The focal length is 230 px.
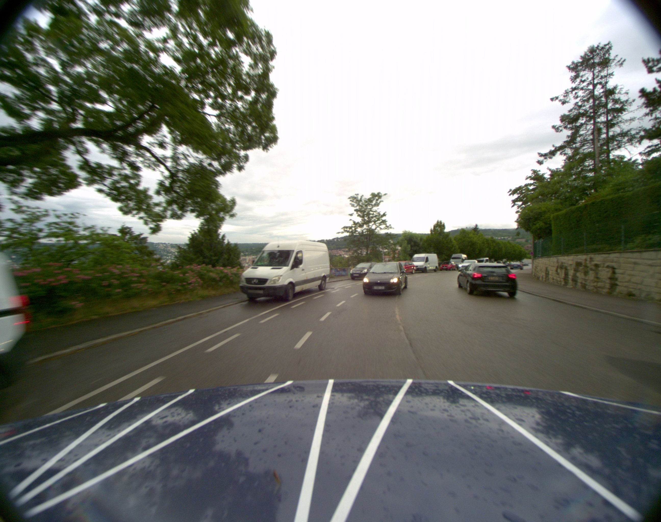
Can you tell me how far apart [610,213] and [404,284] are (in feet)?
30.4

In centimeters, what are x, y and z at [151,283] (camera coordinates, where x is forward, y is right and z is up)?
(884, -685, -75)

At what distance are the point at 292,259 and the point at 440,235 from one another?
34376mm

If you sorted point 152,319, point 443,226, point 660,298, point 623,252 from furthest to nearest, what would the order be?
1. point 443,226
2. point 623,252
3. point 660,298
4. point 152,319

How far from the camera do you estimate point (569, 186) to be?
2085cm

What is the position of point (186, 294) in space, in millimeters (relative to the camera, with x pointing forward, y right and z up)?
(9069, -5689, -1213)

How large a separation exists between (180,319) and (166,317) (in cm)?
62

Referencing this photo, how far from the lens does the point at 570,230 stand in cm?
1320

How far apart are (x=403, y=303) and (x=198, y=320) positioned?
23.7ft

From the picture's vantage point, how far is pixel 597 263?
33.4 feet

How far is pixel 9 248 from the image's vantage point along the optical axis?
18.4 m

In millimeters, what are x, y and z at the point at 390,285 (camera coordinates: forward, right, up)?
(10526, 2668, -970)

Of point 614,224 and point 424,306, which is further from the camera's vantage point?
point 614,224

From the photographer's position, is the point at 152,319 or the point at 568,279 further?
the point at 568,279

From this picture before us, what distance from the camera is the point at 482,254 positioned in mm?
55864

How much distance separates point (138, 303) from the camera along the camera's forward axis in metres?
8.14

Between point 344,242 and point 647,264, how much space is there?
27281 mm

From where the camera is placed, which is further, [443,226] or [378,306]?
[443,226]

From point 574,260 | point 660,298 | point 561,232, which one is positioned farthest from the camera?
point 561,232

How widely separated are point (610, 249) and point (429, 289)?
7.73m

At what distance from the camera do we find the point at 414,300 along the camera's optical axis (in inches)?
378

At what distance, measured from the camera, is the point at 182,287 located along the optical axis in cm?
904

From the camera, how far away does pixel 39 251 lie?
1826 centimetres
